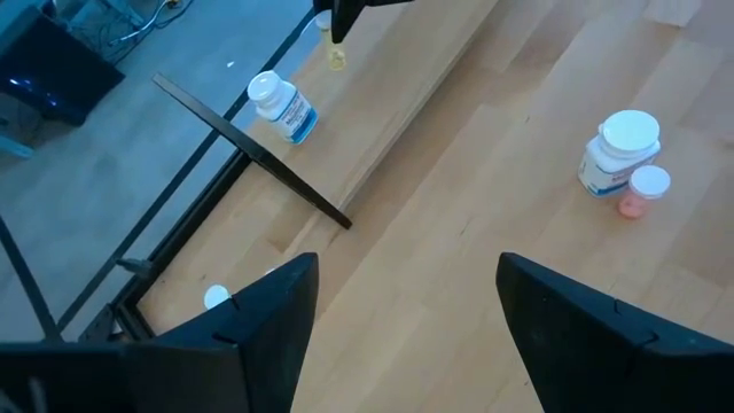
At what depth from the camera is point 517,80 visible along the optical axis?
44.5 centimetres

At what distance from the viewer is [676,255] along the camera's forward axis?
0.32 metres

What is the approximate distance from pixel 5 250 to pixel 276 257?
2594 millimetres

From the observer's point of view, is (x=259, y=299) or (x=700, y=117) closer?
(x=259, y=299)

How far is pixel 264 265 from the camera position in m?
0.47

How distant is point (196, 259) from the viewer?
51.2 centimetres

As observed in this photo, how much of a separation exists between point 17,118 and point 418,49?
133.83 inches

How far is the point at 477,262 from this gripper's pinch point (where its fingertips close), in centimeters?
29.3

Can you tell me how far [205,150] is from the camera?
1.83m

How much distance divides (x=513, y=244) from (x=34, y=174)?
3030 mm

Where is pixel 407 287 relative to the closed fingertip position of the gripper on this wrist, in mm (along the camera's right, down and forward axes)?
(30, 64, 288)

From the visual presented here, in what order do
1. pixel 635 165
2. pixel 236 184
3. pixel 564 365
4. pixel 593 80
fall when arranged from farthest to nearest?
pixel 236 184 > pixel 593 80 > pixel 635 165 > pixel 564 365

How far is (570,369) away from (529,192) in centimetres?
34.7

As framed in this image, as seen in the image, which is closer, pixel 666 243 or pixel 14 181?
pixel 666 243

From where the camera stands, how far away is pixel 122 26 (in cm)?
251.5

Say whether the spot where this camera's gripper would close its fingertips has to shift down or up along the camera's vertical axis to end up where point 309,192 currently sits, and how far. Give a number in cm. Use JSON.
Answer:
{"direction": "up", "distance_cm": 3.6}

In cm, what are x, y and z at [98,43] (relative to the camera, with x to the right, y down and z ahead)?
(-181.7, -111.4, 245.1)

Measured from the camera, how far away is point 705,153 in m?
0.35

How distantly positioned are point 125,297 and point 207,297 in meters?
0.19

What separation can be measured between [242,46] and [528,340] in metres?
2.31

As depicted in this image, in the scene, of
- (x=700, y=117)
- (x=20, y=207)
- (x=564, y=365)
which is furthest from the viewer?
(x=20, y=207)

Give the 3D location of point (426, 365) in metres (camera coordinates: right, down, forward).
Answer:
(0.055, 0.152, 0.362)

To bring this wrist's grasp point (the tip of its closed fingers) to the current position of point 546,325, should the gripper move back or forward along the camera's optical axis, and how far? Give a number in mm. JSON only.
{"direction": "back", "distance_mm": 29}

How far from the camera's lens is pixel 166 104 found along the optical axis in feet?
6.93

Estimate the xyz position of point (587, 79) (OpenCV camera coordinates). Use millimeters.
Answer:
(246, -147, 415)

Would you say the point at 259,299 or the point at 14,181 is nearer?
the point at 259,299

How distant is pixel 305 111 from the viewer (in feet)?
1.45
